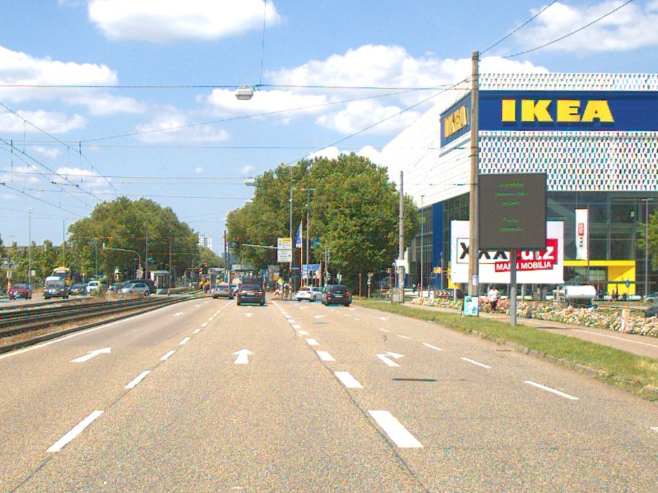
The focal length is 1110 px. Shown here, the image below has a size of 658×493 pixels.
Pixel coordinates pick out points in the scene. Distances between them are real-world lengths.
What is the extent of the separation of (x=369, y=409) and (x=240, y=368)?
6638 millimetres

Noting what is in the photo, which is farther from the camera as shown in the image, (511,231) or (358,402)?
(511,231)

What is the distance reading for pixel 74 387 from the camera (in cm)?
1567

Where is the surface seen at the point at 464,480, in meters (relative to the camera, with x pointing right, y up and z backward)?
(1.05, -1.73, -8.61)

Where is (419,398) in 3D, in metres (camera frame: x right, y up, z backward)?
(1.20, -1.93, -14.79)

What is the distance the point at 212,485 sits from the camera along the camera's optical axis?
815cm

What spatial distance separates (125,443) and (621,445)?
15.6 ft

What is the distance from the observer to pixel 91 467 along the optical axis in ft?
29.5

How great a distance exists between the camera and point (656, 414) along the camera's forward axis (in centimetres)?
1369

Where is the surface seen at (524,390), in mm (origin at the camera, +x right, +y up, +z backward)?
(2923, -2045, -16675)

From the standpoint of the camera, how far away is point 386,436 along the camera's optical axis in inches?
430

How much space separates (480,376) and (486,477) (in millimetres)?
10088

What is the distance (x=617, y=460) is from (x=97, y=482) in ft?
14.8

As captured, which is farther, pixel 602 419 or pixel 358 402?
pixel 358 402

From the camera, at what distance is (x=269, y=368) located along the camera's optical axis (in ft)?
64.2

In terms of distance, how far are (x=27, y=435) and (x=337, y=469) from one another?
3490 mm

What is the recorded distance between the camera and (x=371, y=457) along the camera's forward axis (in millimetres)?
9746

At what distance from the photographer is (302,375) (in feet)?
59.4

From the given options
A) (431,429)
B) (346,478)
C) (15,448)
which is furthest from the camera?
(431,429)

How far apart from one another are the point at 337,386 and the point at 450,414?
342cm

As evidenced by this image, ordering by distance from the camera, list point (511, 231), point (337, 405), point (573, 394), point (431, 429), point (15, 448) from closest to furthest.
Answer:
point (15, 448) < point (431, 429) < point (337, 405) < point (573, 394) < point (511, 231)

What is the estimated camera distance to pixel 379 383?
1685cm
